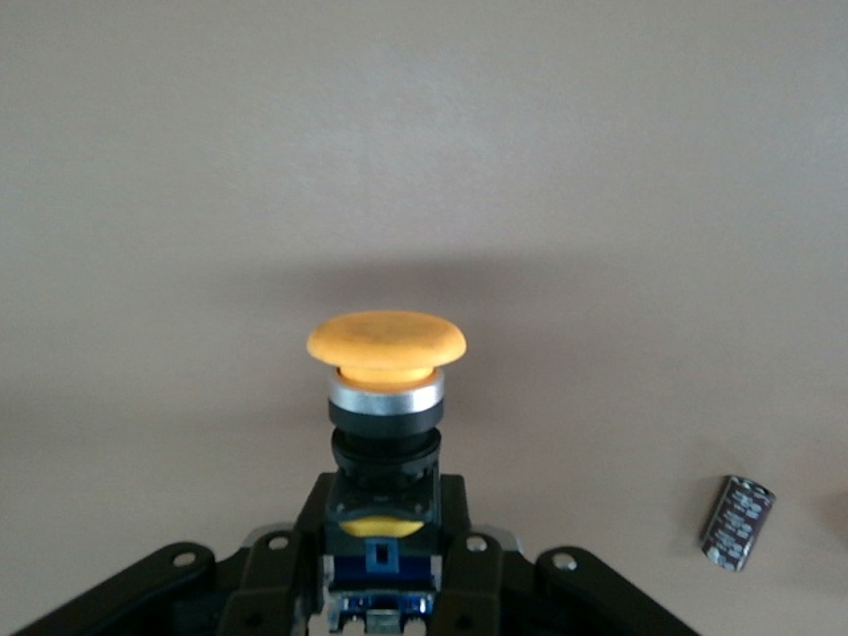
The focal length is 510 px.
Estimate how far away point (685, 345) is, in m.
0.355
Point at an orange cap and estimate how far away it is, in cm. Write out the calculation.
Pixel: (386, 342)
Opposite edges: (306, 347), (465, 347)
Span in the image = 465 - 306 = 159 px
Physical span ≈ 4.4 cm
Depth = focal length · physical span / span in the image = 510 · 4.4 / 159 = 14.1 cm
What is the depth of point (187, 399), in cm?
35.4
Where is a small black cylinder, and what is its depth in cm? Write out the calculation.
Pixel: (737, 524)
Opposite edges: (715, 563), (753, 481)
Span in the image = √((753 - 715)² + (563 - 481)²) = 90 px
Physical span ≈ 6.5 cm
Depth = focal length · physical span / span in the image = 510 · 6.5 / 90 = 36.8 cm
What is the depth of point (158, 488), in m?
0.368
